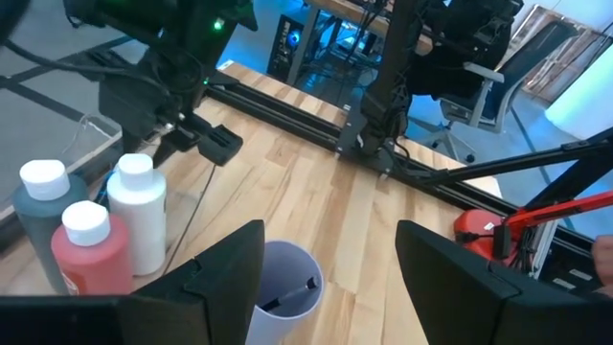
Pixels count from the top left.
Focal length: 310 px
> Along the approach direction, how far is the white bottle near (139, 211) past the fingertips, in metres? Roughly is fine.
Approximately 0.15 m
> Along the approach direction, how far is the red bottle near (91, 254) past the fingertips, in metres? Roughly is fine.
Approximately 0.09 m
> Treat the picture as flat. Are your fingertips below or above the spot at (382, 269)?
Above
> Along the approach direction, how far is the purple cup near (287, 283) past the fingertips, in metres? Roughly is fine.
Approximately 0.17 m
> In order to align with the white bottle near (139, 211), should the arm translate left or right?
Left
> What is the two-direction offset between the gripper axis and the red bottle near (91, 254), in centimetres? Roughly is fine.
Left: 17 cm / down: 8 cm
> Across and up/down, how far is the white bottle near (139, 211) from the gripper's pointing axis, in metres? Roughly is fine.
Left: 0.16 m / down: 0.07 m
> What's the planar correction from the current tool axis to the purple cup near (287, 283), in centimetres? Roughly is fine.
Left: 3 cm / down: 16 cm
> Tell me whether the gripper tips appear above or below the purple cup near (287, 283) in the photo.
Above
